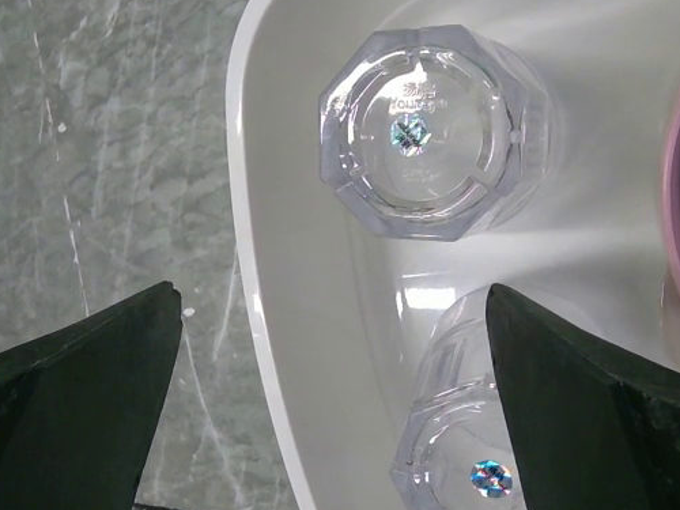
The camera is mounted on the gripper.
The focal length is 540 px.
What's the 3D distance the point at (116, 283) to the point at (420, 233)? Just about 246 mm.
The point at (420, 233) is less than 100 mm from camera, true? nope
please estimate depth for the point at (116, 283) Maybe 341 mm.
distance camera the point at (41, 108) It's 338 mm away.
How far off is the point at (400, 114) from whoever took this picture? 161 mm, roughly.
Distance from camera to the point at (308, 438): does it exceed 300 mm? nope
